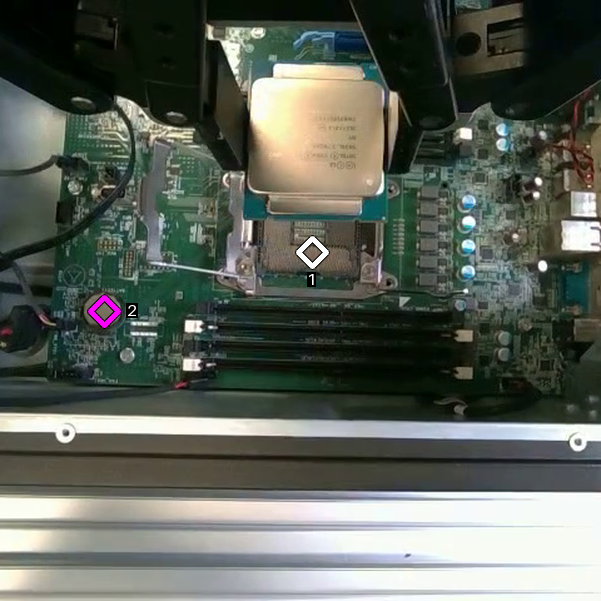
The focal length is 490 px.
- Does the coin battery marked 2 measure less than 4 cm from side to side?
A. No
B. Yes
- B.
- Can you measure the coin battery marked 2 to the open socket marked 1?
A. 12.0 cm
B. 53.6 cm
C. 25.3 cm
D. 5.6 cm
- A.
